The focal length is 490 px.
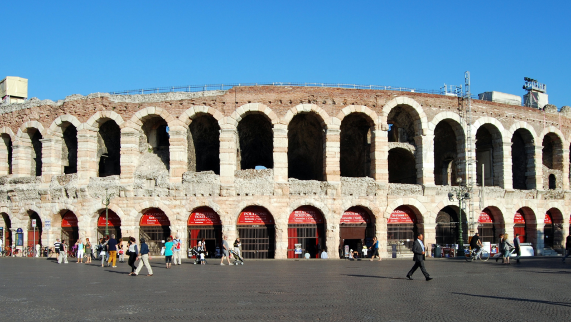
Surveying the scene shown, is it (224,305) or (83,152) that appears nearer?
(224,305)

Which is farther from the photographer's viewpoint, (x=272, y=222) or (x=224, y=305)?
(x=272, y=222)

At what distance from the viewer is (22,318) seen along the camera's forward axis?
8414 mm

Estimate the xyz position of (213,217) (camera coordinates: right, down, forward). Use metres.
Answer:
(-3.87, 3.07, 26.69)

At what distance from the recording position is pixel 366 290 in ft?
38.5

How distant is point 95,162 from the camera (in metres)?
28.1

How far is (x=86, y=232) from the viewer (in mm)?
27109

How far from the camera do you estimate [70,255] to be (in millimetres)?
28062

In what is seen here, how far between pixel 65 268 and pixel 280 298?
39.8ft

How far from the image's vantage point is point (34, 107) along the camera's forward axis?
29375mm

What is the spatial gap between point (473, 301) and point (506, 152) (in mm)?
22472

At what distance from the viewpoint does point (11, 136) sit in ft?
98.5

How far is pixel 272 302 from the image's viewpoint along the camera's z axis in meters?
10.0

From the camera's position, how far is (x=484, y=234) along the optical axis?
30.0 metres

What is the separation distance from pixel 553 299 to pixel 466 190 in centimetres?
1878

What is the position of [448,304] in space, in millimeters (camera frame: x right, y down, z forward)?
(3162, 2799, 9609)

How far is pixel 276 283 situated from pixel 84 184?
1763 cm

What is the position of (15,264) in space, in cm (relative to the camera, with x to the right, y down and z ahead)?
(-1162, 447, 2128)

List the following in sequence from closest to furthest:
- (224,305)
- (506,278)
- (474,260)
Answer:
(224,305) → (506,278) → (474,260)

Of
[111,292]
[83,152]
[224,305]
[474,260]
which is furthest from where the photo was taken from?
[83,152]

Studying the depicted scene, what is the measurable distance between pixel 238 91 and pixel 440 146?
1411 cm

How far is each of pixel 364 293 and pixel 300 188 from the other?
50.1 feet

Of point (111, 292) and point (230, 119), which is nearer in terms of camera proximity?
point (111, 292)
